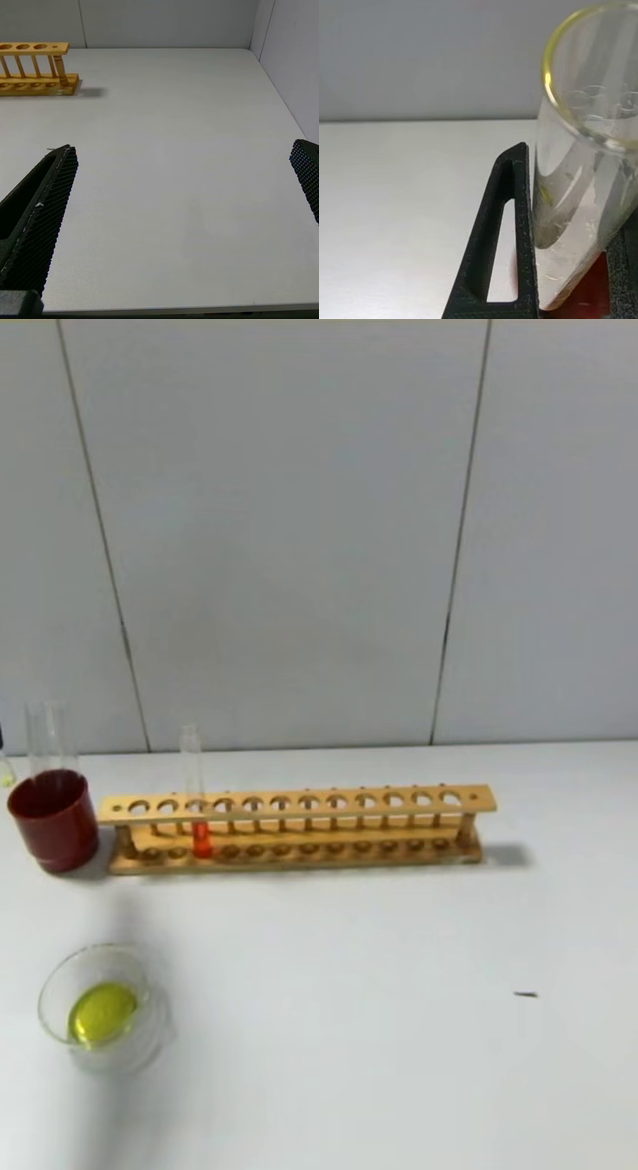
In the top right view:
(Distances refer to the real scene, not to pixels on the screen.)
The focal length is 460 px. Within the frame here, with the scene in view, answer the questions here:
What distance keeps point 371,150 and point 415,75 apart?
0.281ft

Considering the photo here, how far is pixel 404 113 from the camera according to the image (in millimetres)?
443

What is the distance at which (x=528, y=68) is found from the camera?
381mm

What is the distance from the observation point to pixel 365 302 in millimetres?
356

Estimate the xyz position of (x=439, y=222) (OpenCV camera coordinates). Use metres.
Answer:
(-0.031, 0.052, 0.385)

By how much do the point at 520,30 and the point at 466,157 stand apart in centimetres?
12.4

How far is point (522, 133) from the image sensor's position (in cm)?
42.4

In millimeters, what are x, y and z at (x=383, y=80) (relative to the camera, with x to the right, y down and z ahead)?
(-80, -67, 410)

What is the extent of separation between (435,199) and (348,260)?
84mm

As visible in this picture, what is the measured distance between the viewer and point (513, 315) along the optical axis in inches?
3.11

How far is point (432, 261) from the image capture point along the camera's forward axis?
1.199ft

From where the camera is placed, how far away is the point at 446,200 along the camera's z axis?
1.297 feet

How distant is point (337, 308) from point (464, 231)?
11.1cm

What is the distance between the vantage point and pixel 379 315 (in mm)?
348

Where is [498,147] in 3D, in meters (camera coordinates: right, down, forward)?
(0.019, -0.010, 0.419)

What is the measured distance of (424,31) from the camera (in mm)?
361
